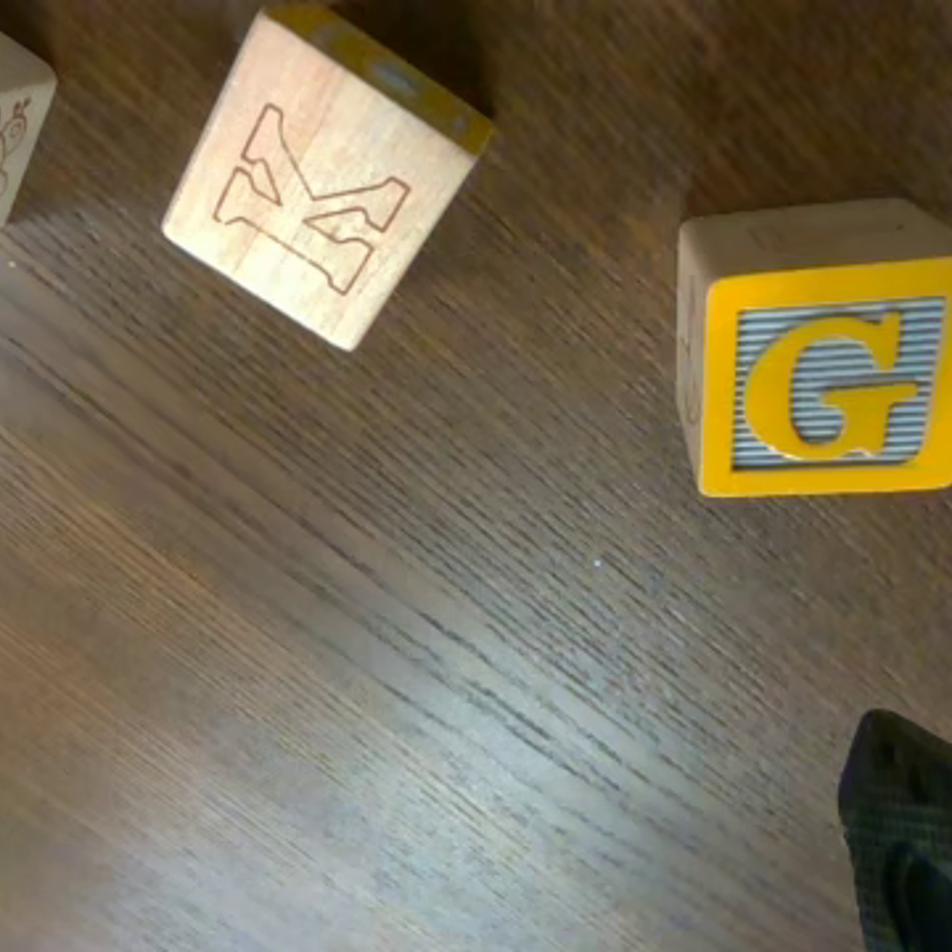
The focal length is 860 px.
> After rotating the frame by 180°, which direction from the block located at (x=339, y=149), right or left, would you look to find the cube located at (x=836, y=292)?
left
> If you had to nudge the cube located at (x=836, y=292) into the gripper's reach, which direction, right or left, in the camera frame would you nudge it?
left
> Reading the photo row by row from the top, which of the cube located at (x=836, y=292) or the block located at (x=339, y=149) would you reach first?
the block
